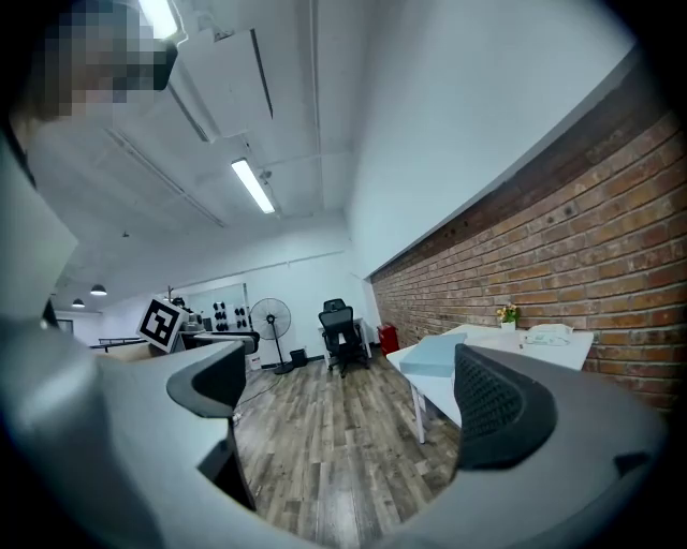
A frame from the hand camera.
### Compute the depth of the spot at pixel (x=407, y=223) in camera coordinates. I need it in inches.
Maybe 48 in.

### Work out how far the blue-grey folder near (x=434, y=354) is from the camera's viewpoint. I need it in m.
0.60 m, roughly.

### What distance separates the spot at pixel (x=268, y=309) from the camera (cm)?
I'd say 313 cm.

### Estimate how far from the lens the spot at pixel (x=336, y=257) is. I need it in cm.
Estimated at 349 cm.

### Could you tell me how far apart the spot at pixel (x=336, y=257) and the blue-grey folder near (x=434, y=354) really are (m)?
About 3.01 m, straight-line.

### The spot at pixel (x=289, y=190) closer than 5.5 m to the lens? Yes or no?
Yes.

